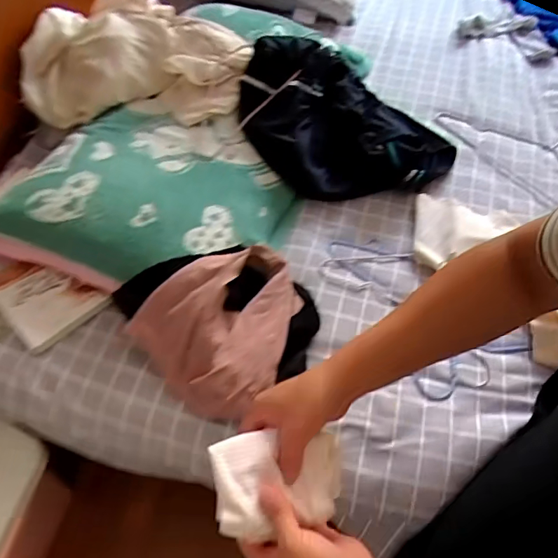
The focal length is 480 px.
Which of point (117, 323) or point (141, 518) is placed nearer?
point (117, 323)

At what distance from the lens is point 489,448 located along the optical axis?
1.954 ft

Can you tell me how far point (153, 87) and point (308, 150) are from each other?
0.972 ft

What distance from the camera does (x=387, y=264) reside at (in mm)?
764

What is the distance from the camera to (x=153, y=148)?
2.552 ft

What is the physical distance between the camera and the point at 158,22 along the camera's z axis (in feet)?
2.87

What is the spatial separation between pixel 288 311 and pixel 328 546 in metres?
0.33

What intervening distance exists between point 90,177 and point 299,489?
1.759 ft

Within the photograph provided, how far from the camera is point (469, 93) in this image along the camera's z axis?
1012mm

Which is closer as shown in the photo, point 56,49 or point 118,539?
point 56,49

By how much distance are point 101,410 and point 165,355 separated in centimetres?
11.3

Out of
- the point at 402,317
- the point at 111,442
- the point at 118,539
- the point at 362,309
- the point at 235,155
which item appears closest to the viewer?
the point at 402,317

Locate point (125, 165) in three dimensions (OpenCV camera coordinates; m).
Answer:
(-0.239, -0.178, 0.741)

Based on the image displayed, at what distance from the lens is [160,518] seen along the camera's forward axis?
988 mm

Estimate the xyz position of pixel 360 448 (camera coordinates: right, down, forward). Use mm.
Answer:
(104, 216, 604)

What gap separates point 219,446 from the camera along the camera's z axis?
1.442 feet

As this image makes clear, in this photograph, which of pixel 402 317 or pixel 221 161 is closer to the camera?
pixel 402 317

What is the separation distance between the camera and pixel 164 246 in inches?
26.15

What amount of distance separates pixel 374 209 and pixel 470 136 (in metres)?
0.29

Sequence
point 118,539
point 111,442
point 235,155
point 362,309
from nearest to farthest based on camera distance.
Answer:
point 111,442 < point 362,309 < point 235,155 < point 118,539

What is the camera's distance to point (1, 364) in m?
0.66

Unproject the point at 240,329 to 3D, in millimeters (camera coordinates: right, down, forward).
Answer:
(-51, 68, 640)

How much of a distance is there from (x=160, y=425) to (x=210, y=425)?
67 mm
